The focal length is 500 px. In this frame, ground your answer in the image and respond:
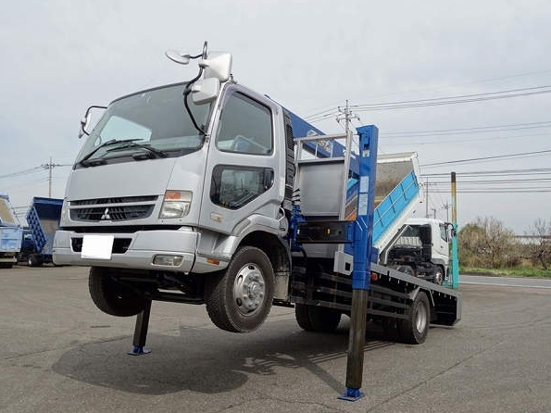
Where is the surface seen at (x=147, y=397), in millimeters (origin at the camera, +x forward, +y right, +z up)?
(4861, -1232, -1843)

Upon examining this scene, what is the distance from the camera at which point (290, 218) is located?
548 centimetres

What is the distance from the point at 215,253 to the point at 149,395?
1769 millimetres

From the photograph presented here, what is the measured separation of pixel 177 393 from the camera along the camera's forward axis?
16.4ft

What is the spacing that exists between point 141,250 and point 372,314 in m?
4.02

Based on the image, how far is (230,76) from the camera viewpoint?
14.5 feet

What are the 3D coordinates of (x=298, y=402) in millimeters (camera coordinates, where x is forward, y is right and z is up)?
(4829, 221, -1870)

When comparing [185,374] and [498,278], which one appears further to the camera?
[498,278]

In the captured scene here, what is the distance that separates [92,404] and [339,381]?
261 cm

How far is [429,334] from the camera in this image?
9156 millimetres

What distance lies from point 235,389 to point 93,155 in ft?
9.05

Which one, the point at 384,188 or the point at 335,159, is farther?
the point at 384,188

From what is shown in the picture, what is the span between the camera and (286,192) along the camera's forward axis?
528 cm

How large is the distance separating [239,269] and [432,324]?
22.6 ft

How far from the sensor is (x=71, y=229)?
15.6 ft

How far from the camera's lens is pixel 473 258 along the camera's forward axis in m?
37.9

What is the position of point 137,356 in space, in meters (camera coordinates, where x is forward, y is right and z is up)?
(6.54, -1.79, -1.95)

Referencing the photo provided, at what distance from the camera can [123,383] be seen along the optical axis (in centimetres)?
534

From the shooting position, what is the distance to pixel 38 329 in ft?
27.9

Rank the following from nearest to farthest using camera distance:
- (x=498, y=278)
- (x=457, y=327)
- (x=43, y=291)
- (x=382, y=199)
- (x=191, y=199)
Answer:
(x=191, y=199) → (x=382, y=199) → (x=457, y=327) → (x=43, y=291) → (x=498, y=278)

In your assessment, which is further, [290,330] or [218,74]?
[290,330]

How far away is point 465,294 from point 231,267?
15.1m

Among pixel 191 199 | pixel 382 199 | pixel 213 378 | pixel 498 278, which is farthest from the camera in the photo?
pixel 498 278
